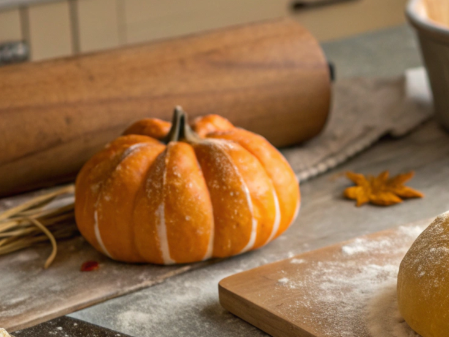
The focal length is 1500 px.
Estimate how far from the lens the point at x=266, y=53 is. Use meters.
About 1.247 meters from the camera.

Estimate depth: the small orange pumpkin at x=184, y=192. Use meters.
Close to 1.021 meters.

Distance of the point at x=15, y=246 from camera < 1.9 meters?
yes

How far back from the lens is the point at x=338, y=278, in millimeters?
I'd estimate 994 millimeters.

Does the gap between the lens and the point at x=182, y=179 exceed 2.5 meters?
no

